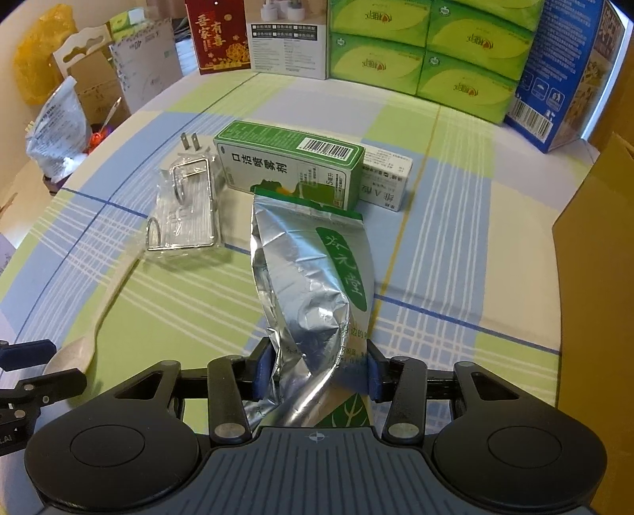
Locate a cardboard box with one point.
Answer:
[594, 277]

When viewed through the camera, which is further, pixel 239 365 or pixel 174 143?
pixel 174 143

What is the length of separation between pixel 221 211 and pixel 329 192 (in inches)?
3.78

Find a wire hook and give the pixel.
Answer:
[186, 210]

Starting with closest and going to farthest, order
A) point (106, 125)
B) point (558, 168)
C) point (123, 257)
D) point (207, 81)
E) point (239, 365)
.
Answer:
point (239, 365) → point (123, 257) → point (558, 168) → point (207, 81) → point (106, 125)

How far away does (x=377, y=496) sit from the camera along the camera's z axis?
40 mm

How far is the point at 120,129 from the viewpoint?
33.1 cm

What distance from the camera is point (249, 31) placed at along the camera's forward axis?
13.13 inches

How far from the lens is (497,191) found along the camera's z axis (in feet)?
0.837

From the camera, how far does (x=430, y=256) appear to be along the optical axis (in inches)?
8.44

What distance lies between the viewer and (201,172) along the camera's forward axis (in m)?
0.228

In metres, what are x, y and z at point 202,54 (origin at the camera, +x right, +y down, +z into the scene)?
(-0.191, -0.370, 0.371)

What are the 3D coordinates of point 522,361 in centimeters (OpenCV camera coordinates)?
(14.9, 6.3, 16.9)

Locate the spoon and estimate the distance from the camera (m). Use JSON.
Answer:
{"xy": [95, 325], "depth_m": 0.184}

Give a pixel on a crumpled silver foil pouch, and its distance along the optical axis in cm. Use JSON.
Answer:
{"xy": [313, 277], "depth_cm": 12.4}

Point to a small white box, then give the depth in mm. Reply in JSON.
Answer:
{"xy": [386, 182], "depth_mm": 216}

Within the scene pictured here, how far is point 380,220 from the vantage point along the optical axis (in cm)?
23.3

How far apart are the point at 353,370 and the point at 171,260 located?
17.5 centimetres

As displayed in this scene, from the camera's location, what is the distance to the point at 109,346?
17.7cm

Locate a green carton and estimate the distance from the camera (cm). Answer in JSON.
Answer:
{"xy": [289, 166], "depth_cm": 20.2}

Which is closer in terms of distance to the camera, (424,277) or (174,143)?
(424,277)

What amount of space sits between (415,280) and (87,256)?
0.946 ft

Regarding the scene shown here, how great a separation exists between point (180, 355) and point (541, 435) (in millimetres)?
194
